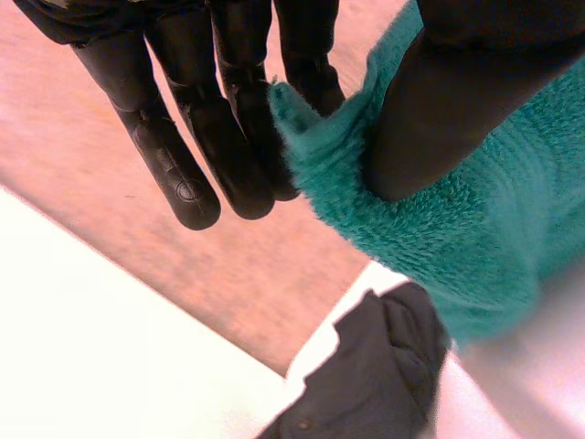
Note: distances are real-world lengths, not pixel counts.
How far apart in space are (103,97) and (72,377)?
1.571ft

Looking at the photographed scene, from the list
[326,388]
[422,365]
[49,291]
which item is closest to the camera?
[422,365]

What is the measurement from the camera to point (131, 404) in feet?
1.737

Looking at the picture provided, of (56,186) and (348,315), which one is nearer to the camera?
(348,315)

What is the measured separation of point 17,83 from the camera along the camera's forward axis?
0.637 m

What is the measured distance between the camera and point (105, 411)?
0.508 m

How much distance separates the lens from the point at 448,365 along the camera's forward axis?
40.8cm

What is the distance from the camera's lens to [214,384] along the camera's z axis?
2.064 ft

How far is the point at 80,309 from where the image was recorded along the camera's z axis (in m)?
0.595

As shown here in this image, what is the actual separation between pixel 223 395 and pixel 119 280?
0.946ft

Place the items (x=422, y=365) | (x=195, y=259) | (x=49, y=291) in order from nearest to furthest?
(x=422, y=365), (x=49, y=291), (x=195, y=259)

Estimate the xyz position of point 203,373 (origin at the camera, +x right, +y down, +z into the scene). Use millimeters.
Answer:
(-160, 268, 635)

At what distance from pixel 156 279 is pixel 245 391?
27.8 centimetres

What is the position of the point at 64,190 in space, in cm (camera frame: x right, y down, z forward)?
(-43.3, -6.0, 67.3)

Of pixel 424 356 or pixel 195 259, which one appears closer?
pixel 424 356

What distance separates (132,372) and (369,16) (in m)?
0.769

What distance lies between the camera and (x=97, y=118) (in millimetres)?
662

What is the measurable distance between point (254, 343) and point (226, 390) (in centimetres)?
13.8

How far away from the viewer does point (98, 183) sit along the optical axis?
0.678 m

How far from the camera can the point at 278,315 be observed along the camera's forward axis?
2.495 ft

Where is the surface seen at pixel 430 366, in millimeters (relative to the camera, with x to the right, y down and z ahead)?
(154, 162, 401)

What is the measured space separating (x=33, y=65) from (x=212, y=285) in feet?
1.697

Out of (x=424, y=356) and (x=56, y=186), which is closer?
(x=424, y=356)
